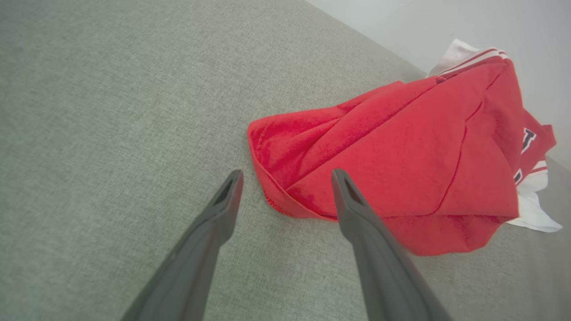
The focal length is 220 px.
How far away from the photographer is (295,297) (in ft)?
0.462

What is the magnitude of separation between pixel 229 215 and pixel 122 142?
10.9 centimetres

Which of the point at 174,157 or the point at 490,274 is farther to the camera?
the point at 490,274

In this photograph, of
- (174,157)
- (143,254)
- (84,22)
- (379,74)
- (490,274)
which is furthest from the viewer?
(379,74)

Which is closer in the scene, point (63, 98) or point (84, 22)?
point (63, 98)

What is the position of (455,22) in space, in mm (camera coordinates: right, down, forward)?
(344, -302, 422)

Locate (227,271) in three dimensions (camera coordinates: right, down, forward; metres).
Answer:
(-0.037, 0.064, 0.134)

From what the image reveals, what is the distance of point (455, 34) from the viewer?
17.31 inches

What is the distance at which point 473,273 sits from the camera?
190 mm

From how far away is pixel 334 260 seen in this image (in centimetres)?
15.5

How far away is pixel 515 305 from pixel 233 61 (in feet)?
1.173

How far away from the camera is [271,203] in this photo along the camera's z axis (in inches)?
6.03

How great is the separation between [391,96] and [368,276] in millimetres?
158

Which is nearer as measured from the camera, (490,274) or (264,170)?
(264,170)

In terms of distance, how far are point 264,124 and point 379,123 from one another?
9.1cm

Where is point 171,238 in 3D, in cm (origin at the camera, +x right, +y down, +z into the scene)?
(-7.1, 4.2, 13.1)

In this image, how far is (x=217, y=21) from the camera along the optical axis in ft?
0.708

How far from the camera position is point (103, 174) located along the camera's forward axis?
13.1 cm

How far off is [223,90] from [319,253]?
0.149m

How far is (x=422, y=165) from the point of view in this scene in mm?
161

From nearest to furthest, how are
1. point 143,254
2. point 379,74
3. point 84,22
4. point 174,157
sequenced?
point 143,254
point 174,157
point 84,22
point 379,74

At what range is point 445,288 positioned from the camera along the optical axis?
17.6 centimetres

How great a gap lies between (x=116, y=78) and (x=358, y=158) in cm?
18.9
